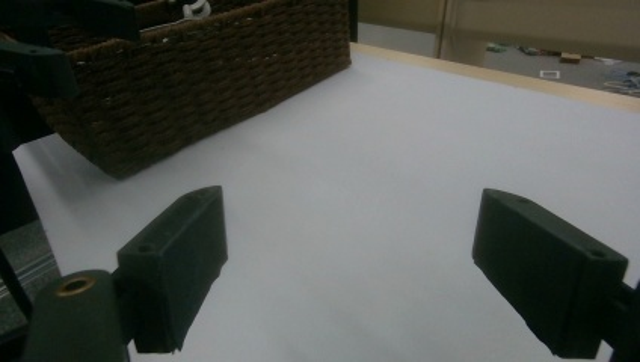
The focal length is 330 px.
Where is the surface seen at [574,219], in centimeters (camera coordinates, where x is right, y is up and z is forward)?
(19.0, -2.9, 24.2)

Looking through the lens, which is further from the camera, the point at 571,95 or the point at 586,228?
the point at 571,95

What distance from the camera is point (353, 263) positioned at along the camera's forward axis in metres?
0.230

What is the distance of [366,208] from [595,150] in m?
0.228

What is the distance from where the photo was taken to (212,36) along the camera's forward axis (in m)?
0.348

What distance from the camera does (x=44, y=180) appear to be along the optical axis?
34.9cm

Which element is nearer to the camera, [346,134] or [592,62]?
[346,134]

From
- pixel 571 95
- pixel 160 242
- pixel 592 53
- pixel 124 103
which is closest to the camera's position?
pixel 160 242

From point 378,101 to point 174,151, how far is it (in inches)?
9.98

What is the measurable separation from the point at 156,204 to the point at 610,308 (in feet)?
1.033

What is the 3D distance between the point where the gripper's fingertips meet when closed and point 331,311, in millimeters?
118

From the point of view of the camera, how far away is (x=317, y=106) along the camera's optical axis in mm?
428

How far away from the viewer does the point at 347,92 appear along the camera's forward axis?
449mm

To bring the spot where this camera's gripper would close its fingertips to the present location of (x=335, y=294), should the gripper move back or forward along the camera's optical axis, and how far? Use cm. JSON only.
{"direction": "forward", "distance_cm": 10.0}

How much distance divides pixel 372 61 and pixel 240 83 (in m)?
0.245

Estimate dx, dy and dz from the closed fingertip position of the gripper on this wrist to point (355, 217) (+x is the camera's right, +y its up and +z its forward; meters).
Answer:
(0.020, -0.023, 0.152)

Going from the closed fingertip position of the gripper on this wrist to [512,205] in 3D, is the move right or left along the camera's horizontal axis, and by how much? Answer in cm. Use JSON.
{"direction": "right", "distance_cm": 4.1}

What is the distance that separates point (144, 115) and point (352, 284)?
263 millimetres

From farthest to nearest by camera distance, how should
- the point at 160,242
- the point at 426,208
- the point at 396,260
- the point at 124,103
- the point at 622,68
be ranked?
the point at 622,68
the point at 124,103
the point at 426,208
the point at 396,260
the point at 160,242

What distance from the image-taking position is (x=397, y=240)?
243 mm

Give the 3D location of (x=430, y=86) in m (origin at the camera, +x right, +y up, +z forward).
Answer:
(0.151, 0.127, 0.442)

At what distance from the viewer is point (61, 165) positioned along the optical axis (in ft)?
1.214

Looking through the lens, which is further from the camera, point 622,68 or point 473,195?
point 622,68

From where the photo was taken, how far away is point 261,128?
0.394 m

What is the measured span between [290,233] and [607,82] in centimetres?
225.0

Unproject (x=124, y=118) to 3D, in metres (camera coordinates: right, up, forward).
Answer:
(-0.190, 0.061, 0.318)

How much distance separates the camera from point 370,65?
521 mm
